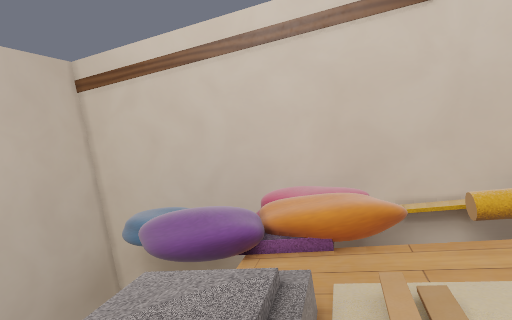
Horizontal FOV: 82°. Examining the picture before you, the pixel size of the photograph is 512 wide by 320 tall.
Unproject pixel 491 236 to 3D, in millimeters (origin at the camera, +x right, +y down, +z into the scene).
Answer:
(1093, 355, 1364)

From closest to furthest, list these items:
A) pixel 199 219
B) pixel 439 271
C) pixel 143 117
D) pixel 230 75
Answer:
1. pixel 439 271
2. pixel 199 219
3. pixel 230 75
4. pixel 143 117

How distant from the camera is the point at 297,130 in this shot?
5.080 feet

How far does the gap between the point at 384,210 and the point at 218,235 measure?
2.112 feet

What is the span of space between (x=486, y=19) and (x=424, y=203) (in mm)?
847

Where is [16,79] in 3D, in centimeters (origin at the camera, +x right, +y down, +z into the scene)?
(-126.4, -42.5, 155.0)

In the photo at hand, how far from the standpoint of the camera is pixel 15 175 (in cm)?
148.1

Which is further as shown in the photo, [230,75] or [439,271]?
[230,75]

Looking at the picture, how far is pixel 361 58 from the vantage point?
142.1 cm

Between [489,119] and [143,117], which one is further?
[143,117]

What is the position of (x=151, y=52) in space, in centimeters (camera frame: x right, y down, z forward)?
(-61.4, -63.1, 172.5)

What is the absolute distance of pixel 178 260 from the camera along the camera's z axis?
122.5 centimetres

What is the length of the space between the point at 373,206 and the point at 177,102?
1205 mm

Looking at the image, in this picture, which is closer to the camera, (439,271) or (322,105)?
(439,271)

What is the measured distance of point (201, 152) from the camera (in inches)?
67.60

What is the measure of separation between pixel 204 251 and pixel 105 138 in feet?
3.793

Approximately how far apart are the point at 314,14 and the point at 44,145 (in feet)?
5.303

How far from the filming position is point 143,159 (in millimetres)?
1833

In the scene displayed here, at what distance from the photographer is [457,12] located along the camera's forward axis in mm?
1292

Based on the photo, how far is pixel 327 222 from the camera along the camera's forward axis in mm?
1116

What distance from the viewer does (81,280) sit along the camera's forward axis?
5.734 feet

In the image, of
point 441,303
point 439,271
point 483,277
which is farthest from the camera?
point 439,271

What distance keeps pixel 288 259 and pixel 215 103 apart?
0.941 metres
